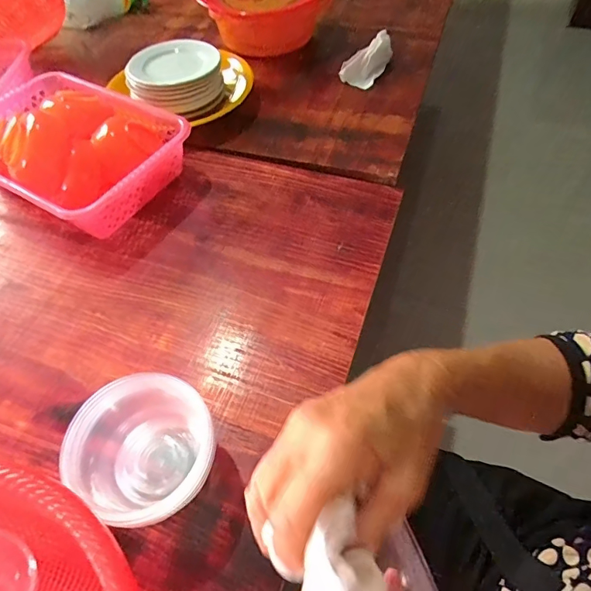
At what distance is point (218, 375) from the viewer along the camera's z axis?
0.466 meters

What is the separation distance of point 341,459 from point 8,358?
45.4 centimetres

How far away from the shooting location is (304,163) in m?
0.640

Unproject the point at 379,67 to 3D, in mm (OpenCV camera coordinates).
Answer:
(144, -390, 742)

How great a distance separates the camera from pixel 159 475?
397 millimetres

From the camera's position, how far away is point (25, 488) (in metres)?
0.299

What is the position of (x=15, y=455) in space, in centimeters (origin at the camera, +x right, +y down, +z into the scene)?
(-27.3, 15.5, 43.0)

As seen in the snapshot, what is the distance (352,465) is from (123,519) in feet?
0.724

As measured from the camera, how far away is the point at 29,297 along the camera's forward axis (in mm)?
542

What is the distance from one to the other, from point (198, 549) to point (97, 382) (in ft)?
0.655

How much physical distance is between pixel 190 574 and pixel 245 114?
636 mm

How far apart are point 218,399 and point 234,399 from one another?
0.017 metres

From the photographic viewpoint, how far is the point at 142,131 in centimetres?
58.3

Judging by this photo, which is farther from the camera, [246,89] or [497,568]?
[246,89]

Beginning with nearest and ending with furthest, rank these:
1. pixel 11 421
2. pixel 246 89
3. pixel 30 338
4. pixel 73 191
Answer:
pixel 11 421 < pixel 30 338 < pixel 73 191 < pixel 246 89

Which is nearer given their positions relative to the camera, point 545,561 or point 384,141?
point 545,561

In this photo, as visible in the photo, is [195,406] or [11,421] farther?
[11,421]

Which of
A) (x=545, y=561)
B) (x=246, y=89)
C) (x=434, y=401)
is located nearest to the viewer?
(x=434, y=401)

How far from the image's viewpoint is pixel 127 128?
0.574 metres

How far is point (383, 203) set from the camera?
59.1cm

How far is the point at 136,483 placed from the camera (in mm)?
392

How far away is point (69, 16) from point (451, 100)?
0.803 meters

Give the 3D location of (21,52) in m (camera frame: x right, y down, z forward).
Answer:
(-0.453, -0.403, 0.727)
